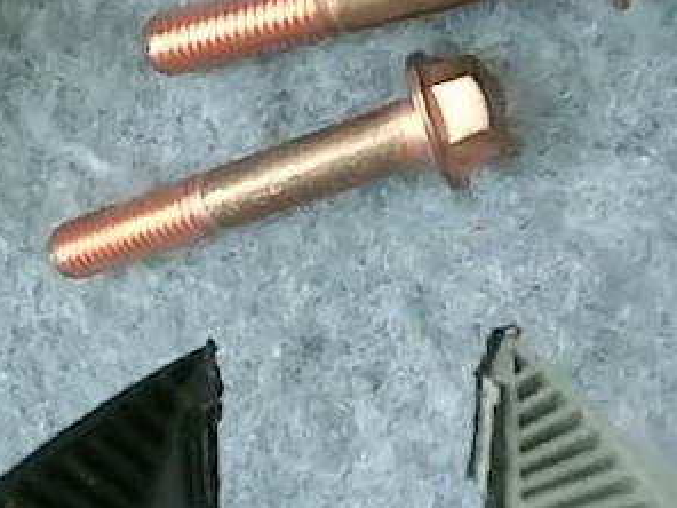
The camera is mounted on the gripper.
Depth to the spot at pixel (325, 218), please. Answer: 16.5 cm.
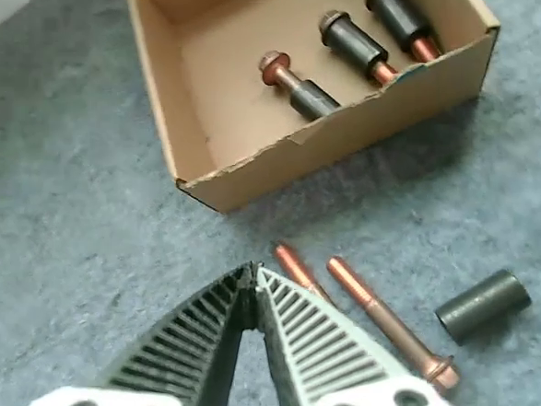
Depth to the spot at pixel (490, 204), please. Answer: 19.0 cm.
